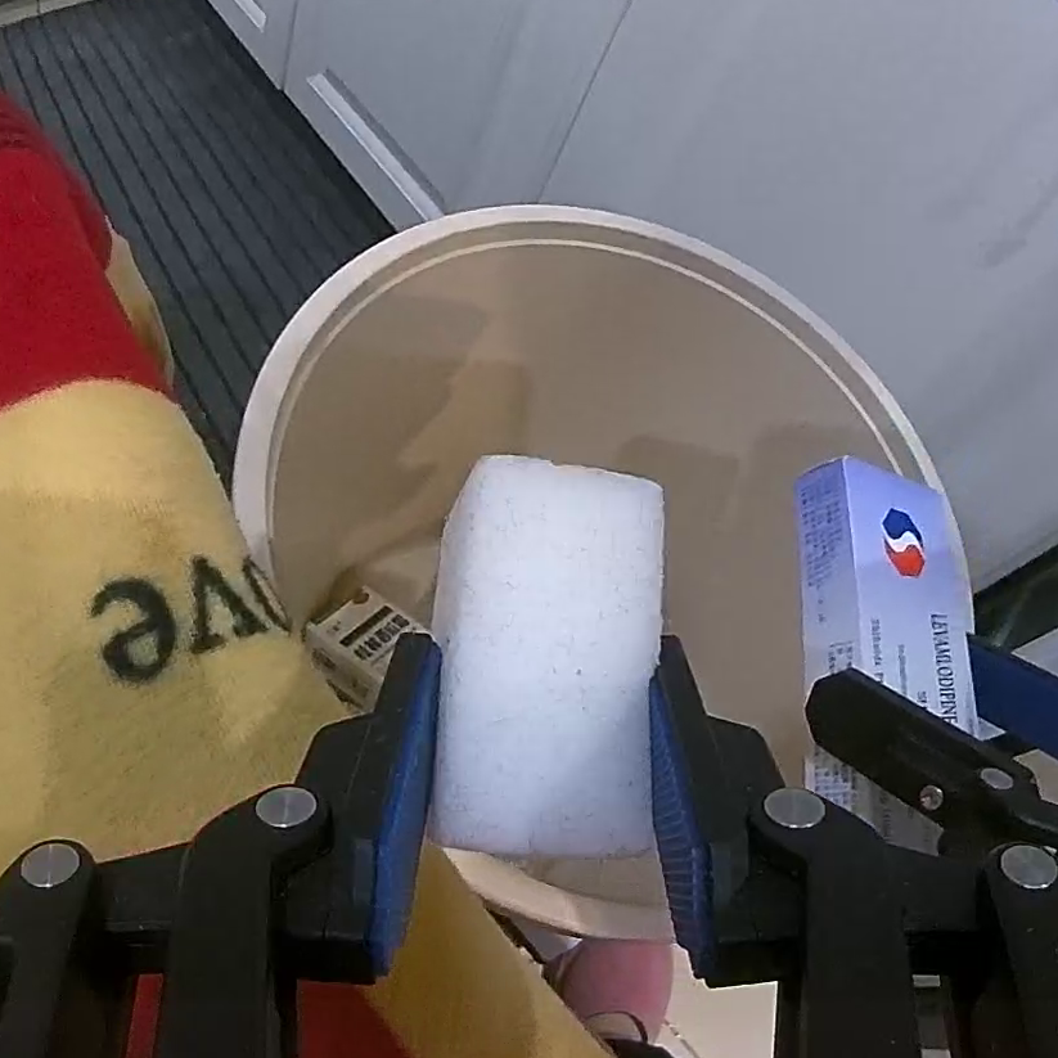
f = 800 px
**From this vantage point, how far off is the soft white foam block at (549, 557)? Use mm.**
It's 112 mm away.

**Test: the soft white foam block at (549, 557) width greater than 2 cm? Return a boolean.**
true

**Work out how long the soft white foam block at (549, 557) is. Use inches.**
It's about 2.2 in long.

